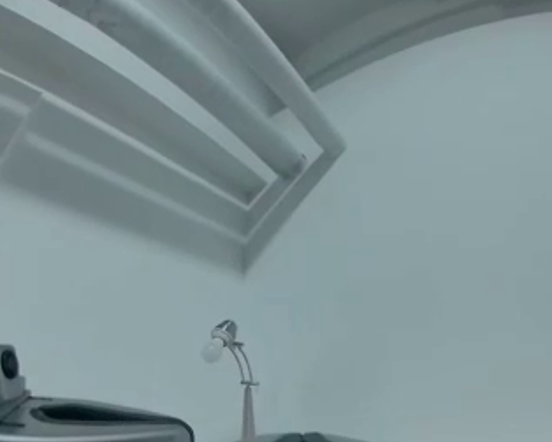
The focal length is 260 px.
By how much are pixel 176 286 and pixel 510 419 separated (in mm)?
1067

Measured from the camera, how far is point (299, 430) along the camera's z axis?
65.7 cm

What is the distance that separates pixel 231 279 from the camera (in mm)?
1090

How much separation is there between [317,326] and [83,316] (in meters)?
0.707

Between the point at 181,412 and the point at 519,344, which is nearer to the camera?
the point at 519,344

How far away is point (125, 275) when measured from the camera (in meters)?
0.768

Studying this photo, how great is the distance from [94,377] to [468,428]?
38.86 inches

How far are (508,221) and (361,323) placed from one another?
0.518 meters

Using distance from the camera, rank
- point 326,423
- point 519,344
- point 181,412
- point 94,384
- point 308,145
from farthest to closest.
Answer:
1. point 308,145
2. point 181,412
3. point 326,423
4. point 94,384
5. point 519,344

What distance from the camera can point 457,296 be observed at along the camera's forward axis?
0.581 metres

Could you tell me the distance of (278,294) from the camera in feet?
3.175

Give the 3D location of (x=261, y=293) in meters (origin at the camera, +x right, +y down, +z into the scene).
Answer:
(-0.063, 0.284, 1.030)

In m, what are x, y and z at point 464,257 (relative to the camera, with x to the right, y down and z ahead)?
(0.511, 0.073, 0.617)

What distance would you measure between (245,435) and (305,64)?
217.5 cm

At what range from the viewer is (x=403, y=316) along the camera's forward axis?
64.7 centimetres

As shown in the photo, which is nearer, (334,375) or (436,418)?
(436,418)

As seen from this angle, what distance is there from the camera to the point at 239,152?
1.279m

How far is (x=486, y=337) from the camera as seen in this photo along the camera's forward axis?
48.8 centimetres

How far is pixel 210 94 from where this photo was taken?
898 mm

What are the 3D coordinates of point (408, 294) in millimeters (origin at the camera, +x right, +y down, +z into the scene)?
(375, 193, 668)

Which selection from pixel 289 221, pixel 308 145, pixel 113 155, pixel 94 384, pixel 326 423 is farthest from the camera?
pixel 308 145

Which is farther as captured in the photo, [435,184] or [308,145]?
[308,145]

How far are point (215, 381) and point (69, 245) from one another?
0.648 meters
